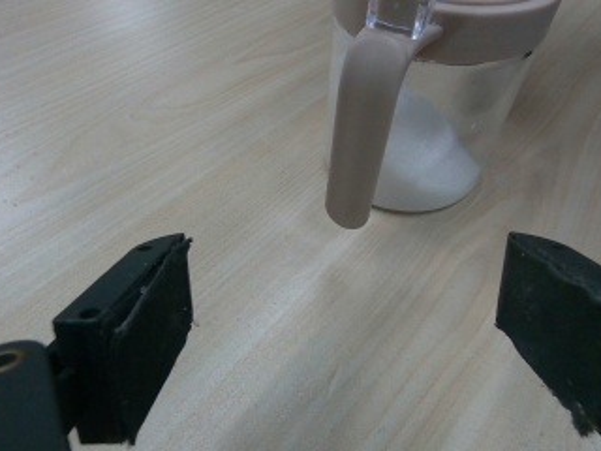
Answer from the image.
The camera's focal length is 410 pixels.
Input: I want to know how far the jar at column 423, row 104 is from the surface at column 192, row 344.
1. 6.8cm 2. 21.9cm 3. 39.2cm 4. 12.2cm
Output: 4
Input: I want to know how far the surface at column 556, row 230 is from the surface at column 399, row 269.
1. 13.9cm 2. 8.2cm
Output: 2
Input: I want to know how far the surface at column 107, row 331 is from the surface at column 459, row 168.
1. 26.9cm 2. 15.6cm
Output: 2
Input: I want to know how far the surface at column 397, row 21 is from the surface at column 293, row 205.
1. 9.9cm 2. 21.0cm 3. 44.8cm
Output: 1
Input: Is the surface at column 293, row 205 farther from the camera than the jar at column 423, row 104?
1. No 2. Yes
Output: 2
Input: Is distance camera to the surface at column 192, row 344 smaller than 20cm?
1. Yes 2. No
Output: 1
